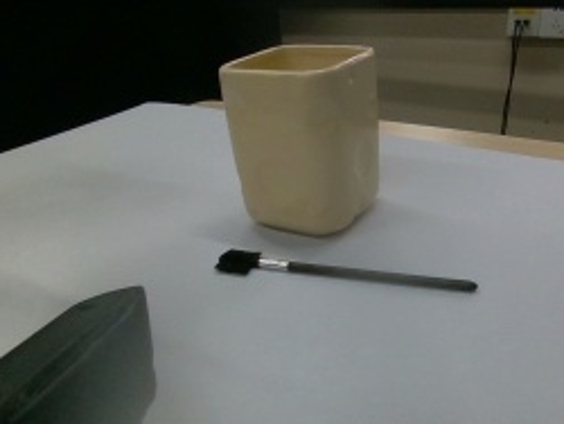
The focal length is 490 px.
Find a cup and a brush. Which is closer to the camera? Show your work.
Cup: pixel (301, 95), depth ≈ 27.9 cm
Brush: pixel (238, 262), depth ≈ 31.6 cm
Depths: 27.9 < 31.6
Closer: cup
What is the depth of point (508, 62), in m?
1.405
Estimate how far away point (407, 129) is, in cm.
58.0
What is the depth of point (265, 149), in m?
0.310
